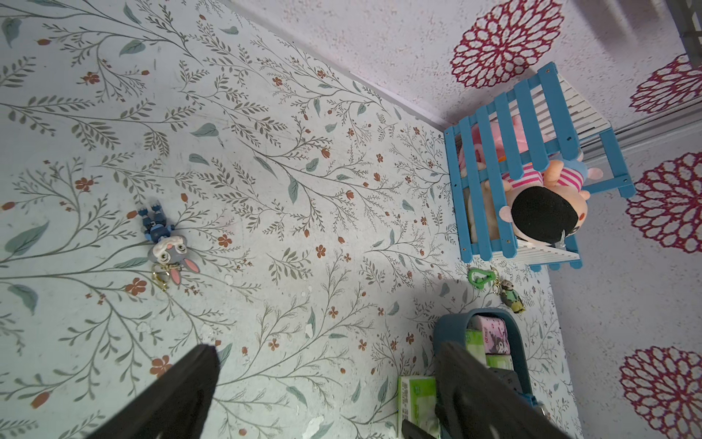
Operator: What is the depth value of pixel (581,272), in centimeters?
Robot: The depth of pixel (581,272) is 66 cm.
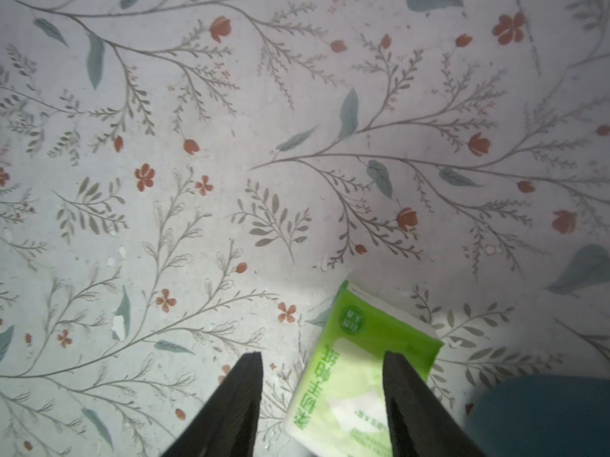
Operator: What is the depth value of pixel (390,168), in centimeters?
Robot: The depth of pixel (390,168) is 14 cm.
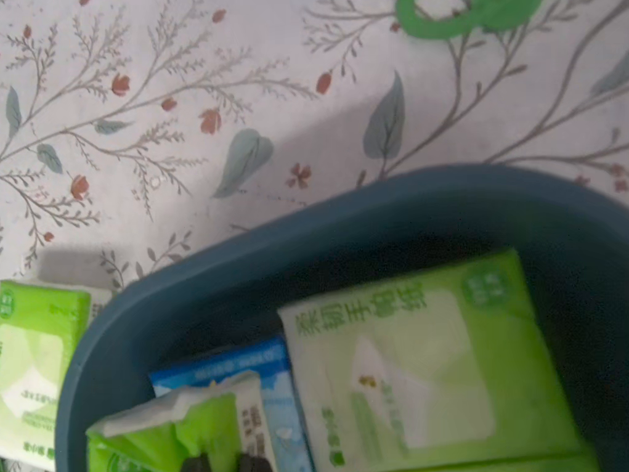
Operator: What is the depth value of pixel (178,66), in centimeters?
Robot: The depth of pixel (178,66) is 19 cm.
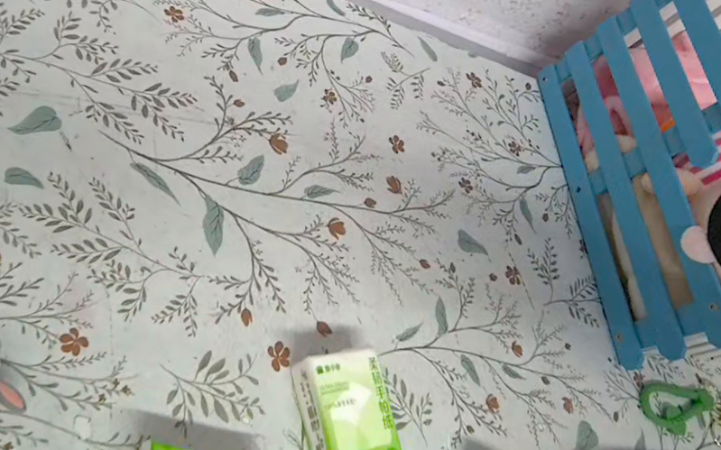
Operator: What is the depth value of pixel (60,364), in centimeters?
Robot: The depth of pixel (60,364) is 33 cm.
